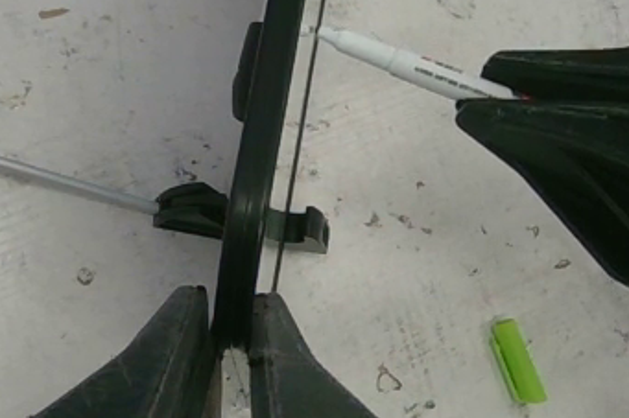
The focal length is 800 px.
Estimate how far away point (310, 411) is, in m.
0.088
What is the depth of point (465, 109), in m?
0.261
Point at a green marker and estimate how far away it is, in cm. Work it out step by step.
Position in the image: (521, 380)
Endpoints: (497, 322), (532, 403)
Size in pixels = √((532 − 497)² + (403 − 322)²) = 88 px
Actual size ≈ 4.1 cm
Distance = focal length × actual size / size in pixels = 800 × 4.1 / 88 = 37.3 cm
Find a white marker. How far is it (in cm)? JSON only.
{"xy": [417, 69], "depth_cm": 27.2}
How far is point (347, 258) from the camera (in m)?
0.361
